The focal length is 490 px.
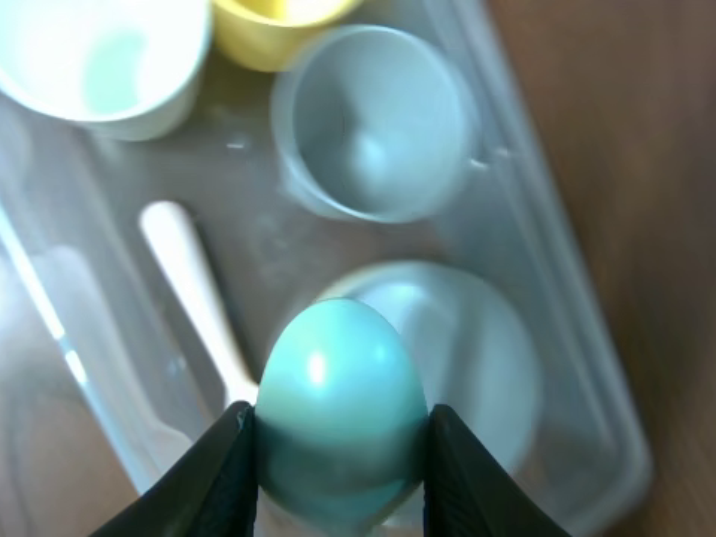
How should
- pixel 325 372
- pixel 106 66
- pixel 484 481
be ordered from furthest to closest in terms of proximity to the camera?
1. pixel 106 66
2. pixel 325 372
3. pixel 484 481

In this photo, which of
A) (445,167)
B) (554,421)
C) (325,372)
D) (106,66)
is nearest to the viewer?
(325,372)

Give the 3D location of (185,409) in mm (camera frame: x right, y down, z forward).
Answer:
(-94, 77, 259)

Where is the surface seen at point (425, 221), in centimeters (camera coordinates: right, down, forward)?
(4.0, -2.8, 28.9)

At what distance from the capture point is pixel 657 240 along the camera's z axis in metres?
0.332

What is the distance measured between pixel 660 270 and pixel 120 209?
13.42 inches

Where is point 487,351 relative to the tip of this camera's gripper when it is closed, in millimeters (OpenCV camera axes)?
(67, 6, 143)

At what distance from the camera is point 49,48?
169mm

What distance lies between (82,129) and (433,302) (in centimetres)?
19.8

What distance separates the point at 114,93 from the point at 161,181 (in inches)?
1.89

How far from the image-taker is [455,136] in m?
0.198

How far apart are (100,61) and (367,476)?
23.8cm

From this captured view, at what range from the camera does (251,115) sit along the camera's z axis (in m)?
0.261

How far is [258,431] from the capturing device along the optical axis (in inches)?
3.64

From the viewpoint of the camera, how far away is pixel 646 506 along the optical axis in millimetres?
341

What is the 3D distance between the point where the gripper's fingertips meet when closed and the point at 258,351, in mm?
180

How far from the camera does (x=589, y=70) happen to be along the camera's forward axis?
0.313 meters

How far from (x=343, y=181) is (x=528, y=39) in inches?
5.85

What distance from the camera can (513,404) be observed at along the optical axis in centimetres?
23.7

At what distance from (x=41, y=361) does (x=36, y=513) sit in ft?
0.262

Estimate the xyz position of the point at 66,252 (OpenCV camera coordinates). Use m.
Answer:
(-0.150, -0.008, 0.241)

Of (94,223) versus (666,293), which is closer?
(94,223)

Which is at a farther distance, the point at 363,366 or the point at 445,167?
the point at 445,167

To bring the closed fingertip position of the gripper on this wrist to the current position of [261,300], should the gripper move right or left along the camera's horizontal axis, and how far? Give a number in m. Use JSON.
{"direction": "left", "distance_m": 0.049}

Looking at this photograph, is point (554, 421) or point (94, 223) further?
point (554, 421)

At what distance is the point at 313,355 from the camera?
9.0 cm

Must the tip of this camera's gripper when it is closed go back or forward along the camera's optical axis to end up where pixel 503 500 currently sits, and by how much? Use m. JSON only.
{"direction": "back", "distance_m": 0.034}
